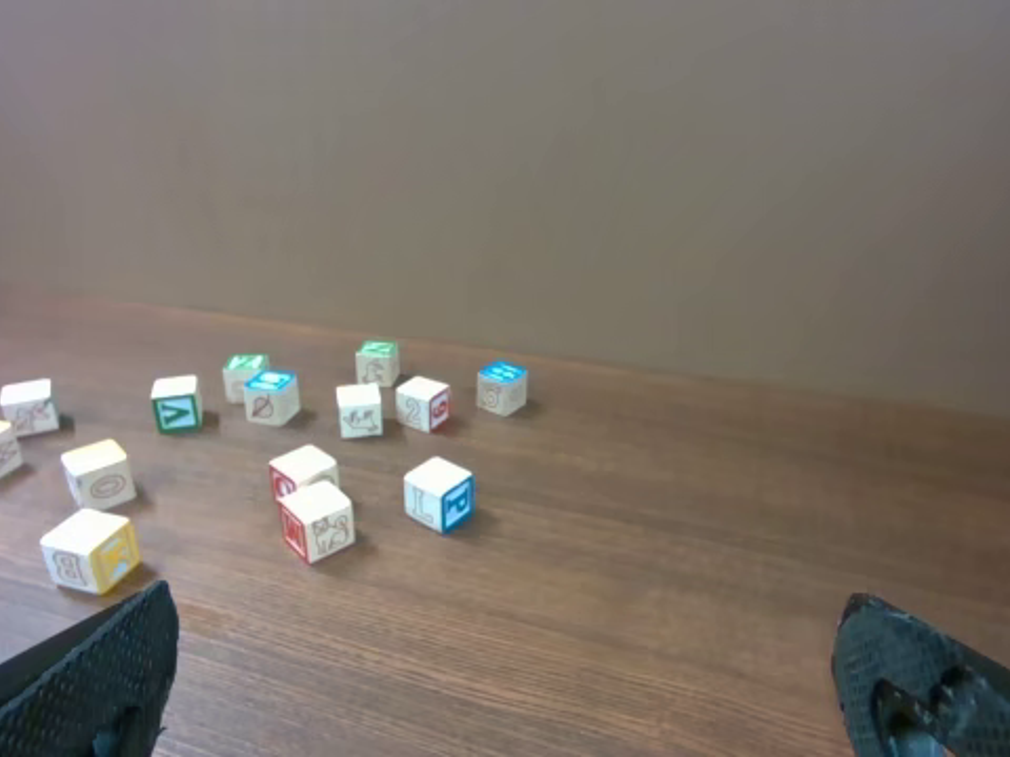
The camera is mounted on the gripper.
Of the blue-faced cube seen at 440,484 and the pale cube seen at 89,547, how many sit further right in the photo than the pale cube seen at 89,547: none or one?

one

Hauling the blue-faced cube seen at 440,484 over to the pale cube seen at 89,547, which side of the blue-faced cube seen at 440,484 is the leading side, left or right?

left

